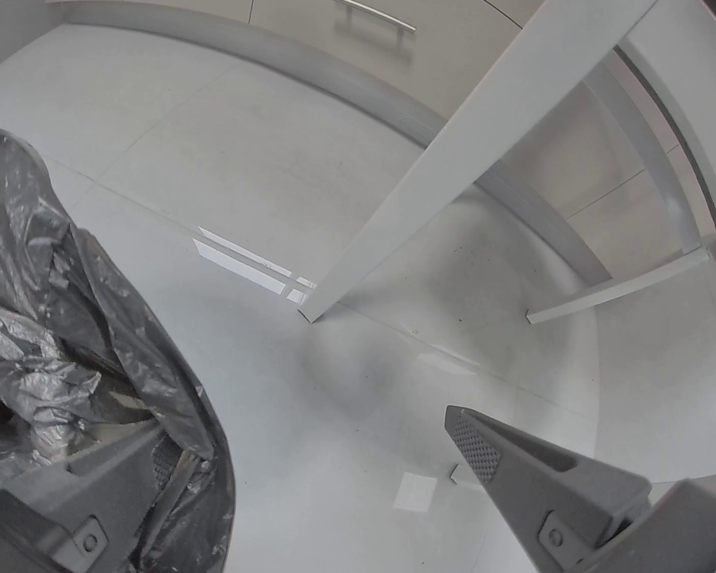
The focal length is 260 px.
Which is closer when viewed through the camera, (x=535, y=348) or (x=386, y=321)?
(x=386, y=321)

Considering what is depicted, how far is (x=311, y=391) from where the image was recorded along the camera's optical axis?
0.995 ft

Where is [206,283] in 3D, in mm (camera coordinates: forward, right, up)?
(287, -184, 3)

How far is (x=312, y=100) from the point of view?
19.20 inches

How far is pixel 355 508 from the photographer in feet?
0.901

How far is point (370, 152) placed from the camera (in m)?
0.497

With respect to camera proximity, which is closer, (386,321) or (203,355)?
(203,355)

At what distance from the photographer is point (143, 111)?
0.312 m

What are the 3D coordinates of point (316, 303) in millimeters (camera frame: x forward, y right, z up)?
(288, -45, -19)

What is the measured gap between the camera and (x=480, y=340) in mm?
456

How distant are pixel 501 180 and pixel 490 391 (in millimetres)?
463

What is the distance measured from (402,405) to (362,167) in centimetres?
40.9

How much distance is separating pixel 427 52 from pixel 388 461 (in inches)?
25.30

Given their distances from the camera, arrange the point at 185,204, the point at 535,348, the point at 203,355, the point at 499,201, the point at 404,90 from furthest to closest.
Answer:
the point at 499,201, the point at 535,348, the point at 404,90, the point at 185,204, the point at 203,355

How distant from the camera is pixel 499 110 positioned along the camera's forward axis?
84 mm

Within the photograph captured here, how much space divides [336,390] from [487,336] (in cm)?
30.7

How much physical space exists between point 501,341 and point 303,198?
0.447 m

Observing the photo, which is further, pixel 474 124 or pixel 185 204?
pixel 185 204

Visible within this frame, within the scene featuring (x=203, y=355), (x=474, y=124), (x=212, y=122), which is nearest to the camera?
(x=474, y=124)

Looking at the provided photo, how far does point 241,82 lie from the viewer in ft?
1.399

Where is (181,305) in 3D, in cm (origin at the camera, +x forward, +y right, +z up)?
(26.6, -20.6, -2.3)

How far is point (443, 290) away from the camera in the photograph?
452 mm

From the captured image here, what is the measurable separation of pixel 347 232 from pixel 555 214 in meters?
0.553
